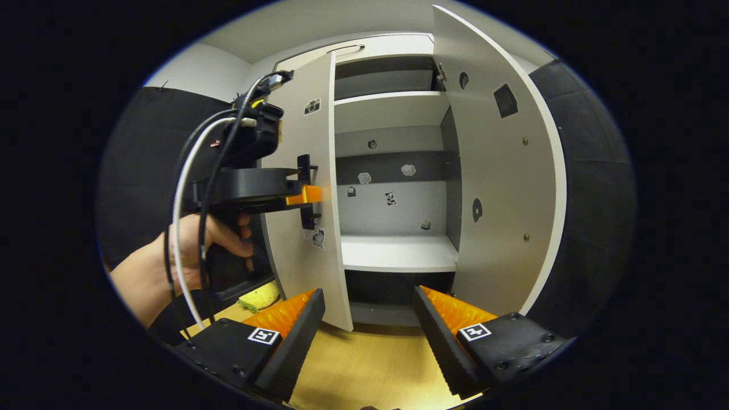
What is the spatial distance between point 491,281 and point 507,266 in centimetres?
5.1

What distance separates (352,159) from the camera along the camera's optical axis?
0.67 metres

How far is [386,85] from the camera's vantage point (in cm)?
52.7

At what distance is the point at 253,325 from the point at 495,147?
0.30 metres

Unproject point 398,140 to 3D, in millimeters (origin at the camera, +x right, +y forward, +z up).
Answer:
(119, 615, 287)

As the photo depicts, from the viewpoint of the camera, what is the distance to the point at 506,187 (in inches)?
6.26

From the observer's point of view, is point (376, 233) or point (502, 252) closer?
point (502, 252)

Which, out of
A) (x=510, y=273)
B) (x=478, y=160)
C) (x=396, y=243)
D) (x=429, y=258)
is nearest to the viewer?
(x=510, y=273)

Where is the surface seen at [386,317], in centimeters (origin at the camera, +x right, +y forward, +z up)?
(6.3, 45.4, -36.6)

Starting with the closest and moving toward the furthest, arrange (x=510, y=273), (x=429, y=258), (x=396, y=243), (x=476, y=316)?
(x=476, y=316) < (x=510, y=273) < (x=429, y=258) < (x=396, y=243)

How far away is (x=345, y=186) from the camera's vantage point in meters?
0.69

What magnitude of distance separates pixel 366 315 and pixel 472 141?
56.9 cm

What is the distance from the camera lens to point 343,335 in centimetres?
45.6

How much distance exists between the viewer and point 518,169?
0.442 feet

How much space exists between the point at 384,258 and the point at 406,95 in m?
0.48

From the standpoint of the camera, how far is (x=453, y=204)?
50.3 cm

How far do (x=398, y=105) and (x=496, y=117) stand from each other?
1.120 ft

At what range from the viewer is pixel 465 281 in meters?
0.29

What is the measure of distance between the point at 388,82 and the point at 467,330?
0.74 metres

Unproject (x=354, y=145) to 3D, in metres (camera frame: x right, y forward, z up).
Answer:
(-0.043, 0.658, 0.278)

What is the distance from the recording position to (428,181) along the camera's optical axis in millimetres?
614

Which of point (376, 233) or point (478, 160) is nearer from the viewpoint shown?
point (478, 160)

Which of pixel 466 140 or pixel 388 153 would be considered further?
pixel 388 153
